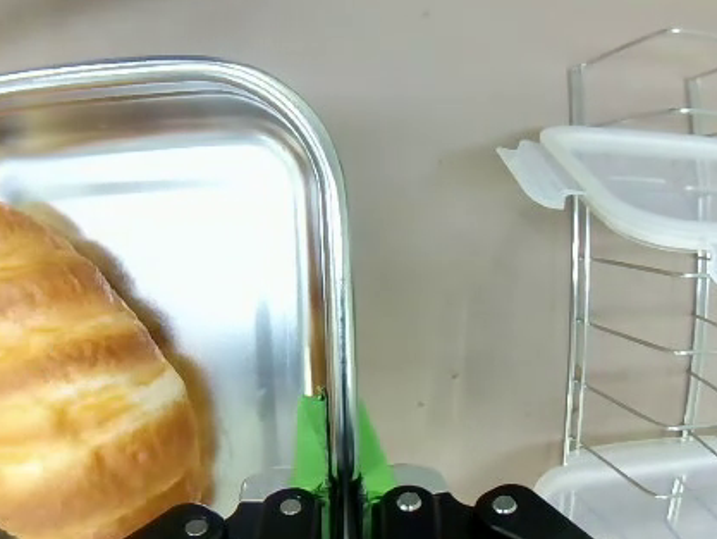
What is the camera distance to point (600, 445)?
37.0cm

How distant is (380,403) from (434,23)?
0.222 m

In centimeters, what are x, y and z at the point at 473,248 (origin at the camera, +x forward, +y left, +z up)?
(35.2, -6.6, 1.1)

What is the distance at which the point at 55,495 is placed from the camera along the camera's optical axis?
0.135 metres

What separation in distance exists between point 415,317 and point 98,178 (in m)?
0.229

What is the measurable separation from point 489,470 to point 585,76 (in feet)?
0.804

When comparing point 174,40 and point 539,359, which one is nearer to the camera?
point 174,40

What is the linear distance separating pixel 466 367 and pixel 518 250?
0.243 ft

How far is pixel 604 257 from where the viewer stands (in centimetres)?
35.7

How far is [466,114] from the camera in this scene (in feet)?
1.128

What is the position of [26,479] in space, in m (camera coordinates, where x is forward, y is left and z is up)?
(0.134, 0.082, -0.054)

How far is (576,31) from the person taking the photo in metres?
0.342

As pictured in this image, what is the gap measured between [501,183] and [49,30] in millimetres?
285

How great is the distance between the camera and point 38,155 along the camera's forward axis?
15.2cm

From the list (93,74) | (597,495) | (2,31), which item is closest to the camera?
(93,74)

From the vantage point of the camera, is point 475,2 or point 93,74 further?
point 475,2

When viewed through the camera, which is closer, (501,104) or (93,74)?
(93,74)

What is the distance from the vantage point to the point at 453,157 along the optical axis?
1.135 feet

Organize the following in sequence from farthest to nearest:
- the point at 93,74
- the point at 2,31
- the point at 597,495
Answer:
1. the point at 597,495
2. the point at 2,31
3. the point at 93,74

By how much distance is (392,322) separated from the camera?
35.4 centimetres

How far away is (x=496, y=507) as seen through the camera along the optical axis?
0.101m

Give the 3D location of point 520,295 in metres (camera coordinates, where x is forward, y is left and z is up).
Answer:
(0.356, -0.095, -0.015)

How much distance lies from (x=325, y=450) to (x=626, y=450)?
32.0cm
